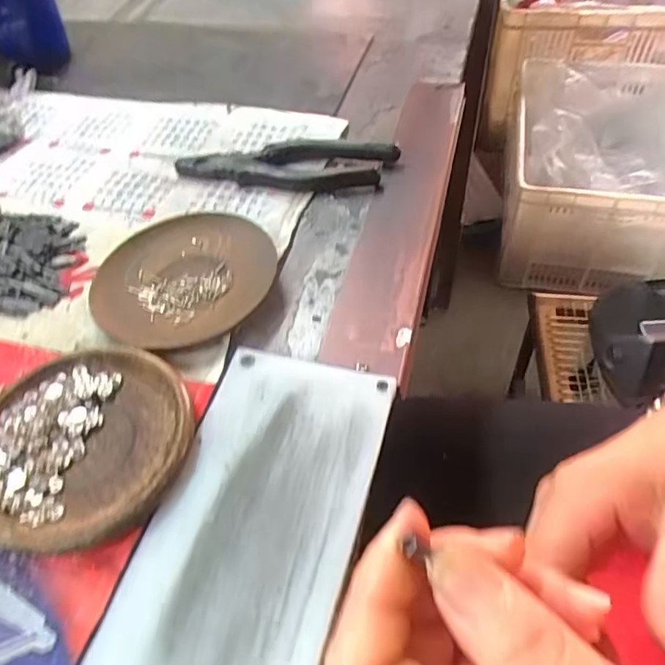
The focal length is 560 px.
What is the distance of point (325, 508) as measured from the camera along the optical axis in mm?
260

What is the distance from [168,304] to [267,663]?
0.214m

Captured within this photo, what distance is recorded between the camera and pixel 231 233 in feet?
1.250

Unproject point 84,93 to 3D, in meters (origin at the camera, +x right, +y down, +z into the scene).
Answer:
(-0.245, -0.236, 0.556)

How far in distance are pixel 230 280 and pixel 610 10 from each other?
4.432 feet

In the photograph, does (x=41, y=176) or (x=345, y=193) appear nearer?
(x=345, y=193)

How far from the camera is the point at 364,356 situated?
0.320 m

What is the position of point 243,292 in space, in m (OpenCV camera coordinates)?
(-0.055, -0.025, 0.350)

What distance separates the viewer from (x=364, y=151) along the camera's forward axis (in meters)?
0.432

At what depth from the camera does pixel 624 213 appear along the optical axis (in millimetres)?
1024

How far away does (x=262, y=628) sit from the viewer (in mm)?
232

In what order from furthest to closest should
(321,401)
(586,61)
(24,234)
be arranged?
(586,61)
(24,234)
(321,401)

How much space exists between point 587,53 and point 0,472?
4.708ft

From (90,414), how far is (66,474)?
3.3cm

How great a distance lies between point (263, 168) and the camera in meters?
0.426

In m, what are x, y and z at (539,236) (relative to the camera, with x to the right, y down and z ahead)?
(0.401, -0.185, 1.094)

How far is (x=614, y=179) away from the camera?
1102mm

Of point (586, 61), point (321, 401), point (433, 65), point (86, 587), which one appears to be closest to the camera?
point (86, 587)

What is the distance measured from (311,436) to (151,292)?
0.499 feet

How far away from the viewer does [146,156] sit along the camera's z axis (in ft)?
1.563

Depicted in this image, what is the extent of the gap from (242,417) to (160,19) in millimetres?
585

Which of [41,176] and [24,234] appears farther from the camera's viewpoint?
[41,176]

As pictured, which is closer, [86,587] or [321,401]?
[86,587]
